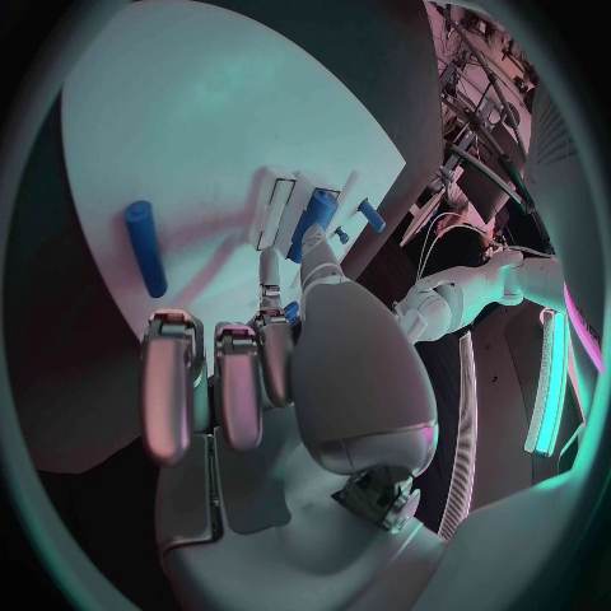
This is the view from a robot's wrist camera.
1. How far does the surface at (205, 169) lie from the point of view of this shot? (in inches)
~3 in
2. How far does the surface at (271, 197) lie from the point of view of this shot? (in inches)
~4 in
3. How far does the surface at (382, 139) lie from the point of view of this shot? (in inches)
~6 in
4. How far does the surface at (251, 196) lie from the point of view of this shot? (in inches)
~4 in
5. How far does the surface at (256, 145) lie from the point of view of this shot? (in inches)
~3 in
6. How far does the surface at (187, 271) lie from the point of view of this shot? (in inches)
~5 in
